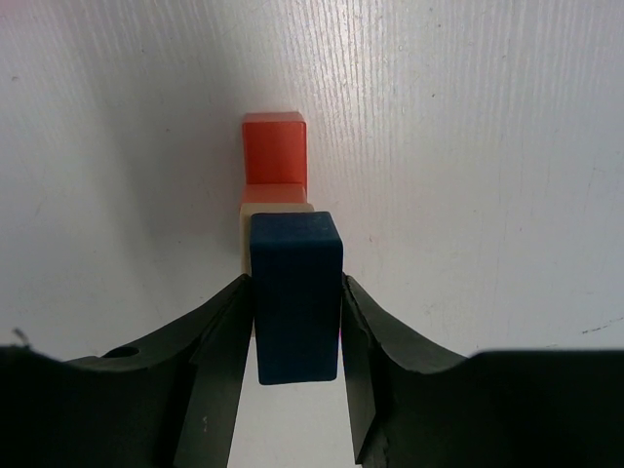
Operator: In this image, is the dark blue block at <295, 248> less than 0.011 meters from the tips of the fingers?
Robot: no
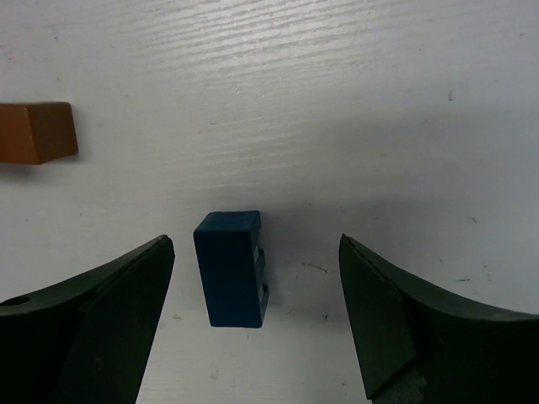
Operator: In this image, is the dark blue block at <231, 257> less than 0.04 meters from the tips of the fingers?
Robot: yes
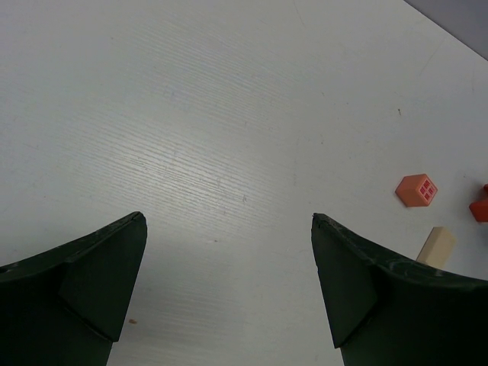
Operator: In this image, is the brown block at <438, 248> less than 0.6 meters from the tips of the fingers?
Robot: yes
